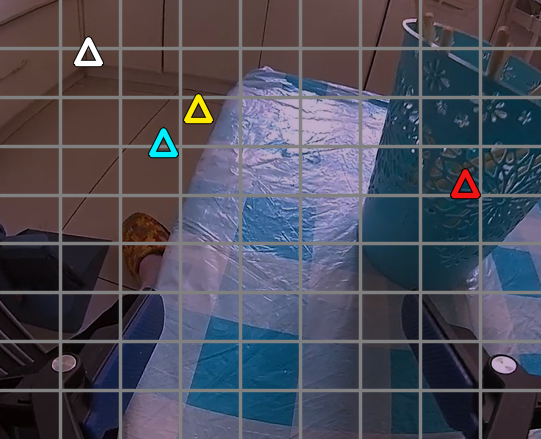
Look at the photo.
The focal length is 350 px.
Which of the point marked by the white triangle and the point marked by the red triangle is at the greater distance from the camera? point marked by the white triangle
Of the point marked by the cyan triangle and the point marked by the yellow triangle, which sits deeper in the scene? point marked by the yellow triangle
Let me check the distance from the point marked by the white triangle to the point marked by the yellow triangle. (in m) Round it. 0.55
